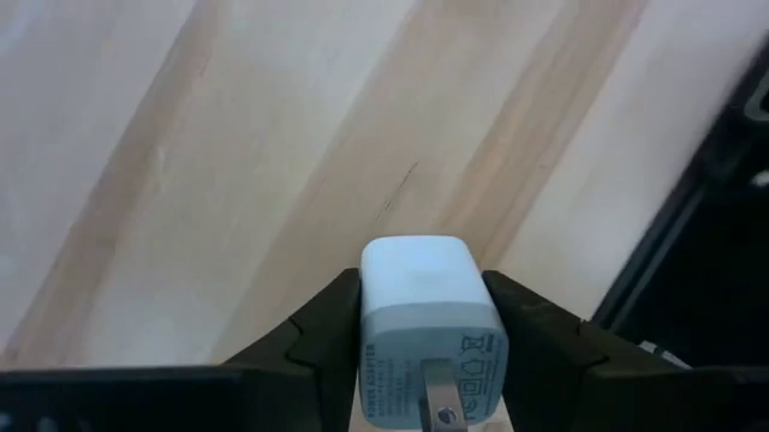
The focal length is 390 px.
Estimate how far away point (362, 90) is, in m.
0.111
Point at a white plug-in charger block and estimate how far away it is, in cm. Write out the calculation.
Location: (428, 311)
Edges: (362, 332), (504, 332)
Size in the image = 504 − 362 = 142 px
Real size ≈ 2.8 cm
Distance = focal length × real size / size in the image = 390 × 2.8 / 142 = 7.7 cm
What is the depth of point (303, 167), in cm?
11.1
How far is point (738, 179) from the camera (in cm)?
16.8
